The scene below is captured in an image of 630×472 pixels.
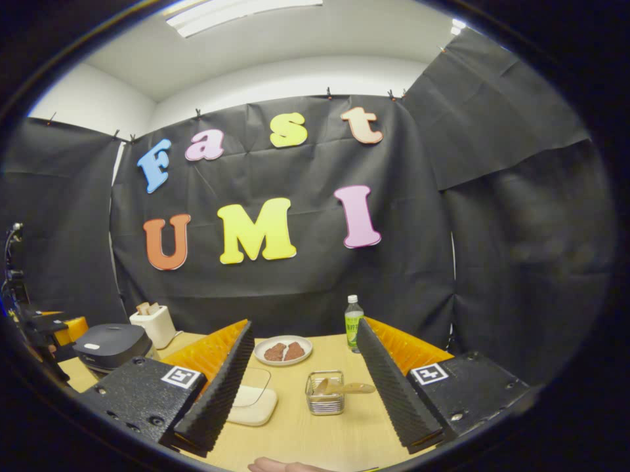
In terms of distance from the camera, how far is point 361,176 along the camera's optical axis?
92.2 centimetres

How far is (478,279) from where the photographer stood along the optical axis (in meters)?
0.68

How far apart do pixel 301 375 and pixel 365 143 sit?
110.9 centimetres

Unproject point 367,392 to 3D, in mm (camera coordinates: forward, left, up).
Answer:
(226, -85, -265)

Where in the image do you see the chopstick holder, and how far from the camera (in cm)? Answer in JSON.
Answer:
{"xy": [325, 393], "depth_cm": 28.7}

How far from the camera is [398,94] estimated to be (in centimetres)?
98.7

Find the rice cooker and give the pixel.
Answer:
(111,344)

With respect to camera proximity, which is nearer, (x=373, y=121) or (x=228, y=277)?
(x=228, y=277)

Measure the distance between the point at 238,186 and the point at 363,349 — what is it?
959 mm

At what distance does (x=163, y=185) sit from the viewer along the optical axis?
0.90 meters

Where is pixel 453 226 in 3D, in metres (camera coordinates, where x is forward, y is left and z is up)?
(0.838, -0.648, 0.053)

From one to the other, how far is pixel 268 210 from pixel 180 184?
0.51 m

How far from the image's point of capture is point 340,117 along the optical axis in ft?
3.17

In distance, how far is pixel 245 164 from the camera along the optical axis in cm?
94.0

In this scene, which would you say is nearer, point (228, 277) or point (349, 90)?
point (228, 277)

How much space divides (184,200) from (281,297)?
28.23 inches

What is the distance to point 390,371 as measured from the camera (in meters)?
0.08

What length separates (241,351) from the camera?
106 mm

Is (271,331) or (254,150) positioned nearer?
(271,331)
